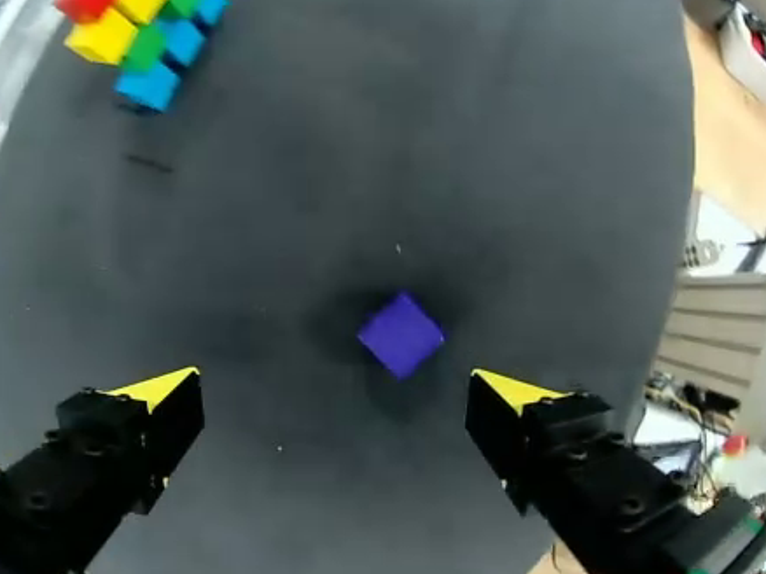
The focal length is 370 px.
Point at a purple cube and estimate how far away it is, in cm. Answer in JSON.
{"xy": [399, 335], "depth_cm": 16.3}
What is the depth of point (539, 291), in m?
0.18
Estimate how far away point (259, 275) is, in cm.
21.2
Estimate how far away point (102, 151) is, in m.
0.26
